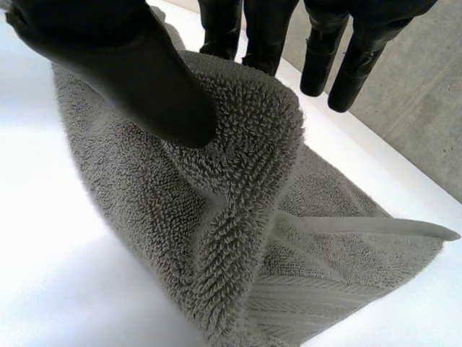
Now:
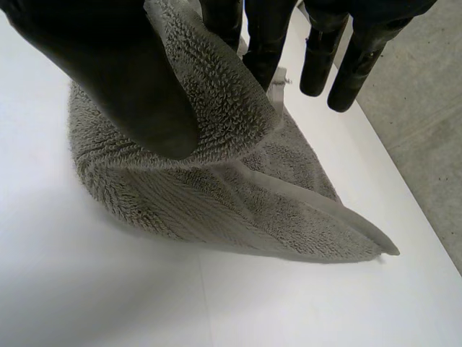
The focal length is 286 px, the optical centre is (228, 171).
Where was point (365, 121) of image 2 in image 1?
[352, 117]
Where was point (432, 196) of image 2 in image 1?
[444, 169]
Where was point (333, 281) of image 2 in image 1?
[415, 301]
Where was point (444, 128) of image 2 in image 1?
[430, 102]
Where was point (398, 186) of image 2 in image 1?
[409, 169]
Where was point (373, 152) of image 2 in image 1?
[373, 144]
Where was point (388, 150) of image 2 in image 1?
[383, 138]
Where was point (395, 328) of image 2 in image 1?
out of view
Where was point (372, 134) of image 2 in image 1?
[363, 127]
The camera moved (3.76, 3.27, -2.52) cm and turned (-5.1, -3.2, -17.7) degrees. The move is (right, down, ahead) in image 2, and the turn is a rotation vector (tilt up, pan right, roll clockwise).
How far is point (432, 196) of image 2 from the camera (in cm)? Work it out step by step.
Same point in image 1: (444, 169)
Lens distortion: small
Without the rotation = (444, 169) rotated by (5.1, 3.2, 17.7) degrees = (462, 214)
Disparity in x = 462 - 432 = 30 px
Pixels from centre = 462 - 228 = 234 px
Depth = (focal length * move right - pixels from centre * move ahead) / disparity = (286 * 3.76 - 234 * (-2.52)) / 30 = (1075.36 - (-589.68)) / 30 = 1665.04 / 30 = 55.5 cm
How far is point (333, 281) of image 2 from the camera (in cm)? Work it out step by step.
Same point in image 1: (415, 301)
Lens distortion: small
Without the rotation = (415, 301) rotated by (5.1, 3.2, 17.7) degrees = (385, 327)
Disparity in x = 385 - 333 = 52 px
Pixels from centre = 385 - 228 = 157 px
Depth = (focal length * move right - pixels from centre * move ahead) / disparity = (286 * 3.76 - 157 * (-2.52)) / 52 = (1075.36 - (-395.64)) / 52 = 1471 / 52 = 28.3 cm
